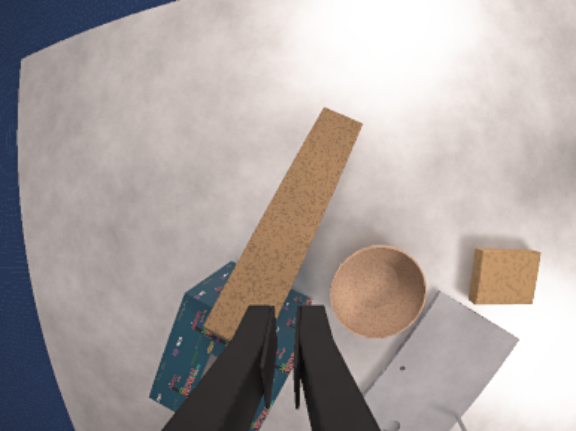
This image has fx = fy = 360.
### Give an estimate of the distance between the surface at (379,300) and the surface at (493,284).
Approximately 11 cm

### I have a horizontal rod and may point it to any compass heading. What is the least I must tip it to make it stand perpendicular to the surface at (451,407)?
Approximately 88°

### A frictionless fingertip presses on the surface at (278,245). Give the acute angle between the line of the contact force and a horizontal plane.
Approximately 54°

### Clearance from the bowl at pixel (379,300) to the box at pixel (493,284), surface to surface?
Approximately 6 cm

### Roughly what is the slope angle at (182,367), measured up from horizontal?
Approximately 0°

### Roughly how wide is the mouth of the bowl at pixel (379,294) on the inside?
Approximately 9 cm

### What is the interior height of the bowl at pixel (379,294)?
Approximately 3 cm

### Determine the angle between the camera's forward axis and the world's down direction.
Approximately 8°

